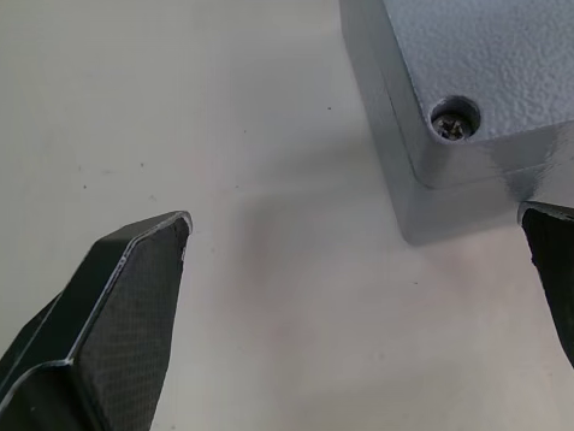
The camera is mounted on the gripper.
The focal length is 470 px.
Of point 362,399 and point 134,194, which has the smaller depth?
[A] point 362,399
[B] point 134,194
A
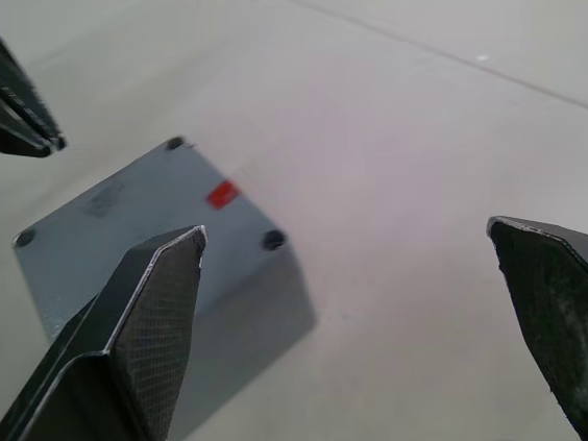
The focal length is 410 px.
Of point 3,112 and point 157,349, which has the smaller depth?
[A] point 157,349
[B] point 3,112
A
